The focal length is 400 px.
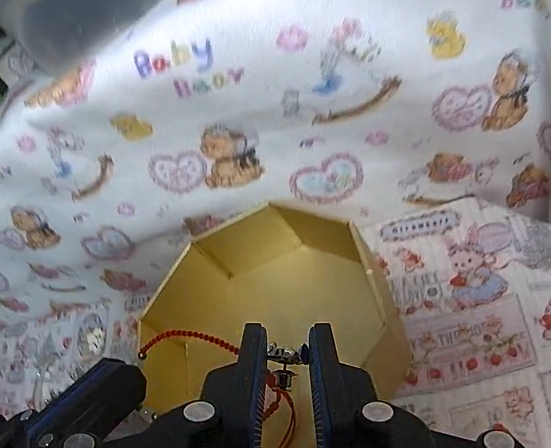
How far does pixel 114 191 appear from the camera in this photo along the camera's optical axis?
0.189 metres

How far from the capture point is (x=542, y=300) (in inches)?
5.96

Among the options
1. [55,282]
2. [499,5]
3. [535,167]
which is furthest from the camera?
[55,282]

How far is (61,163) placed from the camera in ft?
0.561

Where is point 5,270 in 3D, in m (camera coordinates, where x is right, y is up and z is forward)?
(-0.199, -0.032, 0.239)

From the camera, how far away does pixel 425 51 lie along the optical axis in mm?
127

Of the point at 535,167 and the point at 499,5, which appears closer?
the point at 499,5

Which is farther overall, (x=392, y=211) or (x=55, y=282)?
(x=55, y=282)

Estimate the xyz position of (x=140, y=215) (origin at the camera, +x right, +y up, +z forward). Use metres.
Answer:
(-0.072, 0.004, 0.202)

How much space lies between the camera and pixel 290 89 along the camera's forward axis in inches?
5.57

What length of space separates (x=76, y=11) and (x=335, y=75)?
110mm

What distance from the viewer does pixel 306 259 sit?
209 mm

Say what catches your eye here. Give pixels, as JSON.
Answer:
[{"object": "red cord bracelet", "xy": [188, 333]}, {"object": "open gold hexagonal box", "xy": [355, 270]}, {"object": "small silver earring", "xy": [284, 358]}]

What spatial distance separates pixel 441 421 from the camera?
0.134m

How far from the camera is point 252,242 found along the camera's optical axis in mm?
209

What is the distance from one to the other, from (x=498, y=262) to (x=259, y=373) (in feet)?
0.445

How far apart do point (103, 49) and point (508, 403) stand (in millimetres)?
221

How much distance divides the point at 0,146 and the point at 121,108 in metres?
0.076
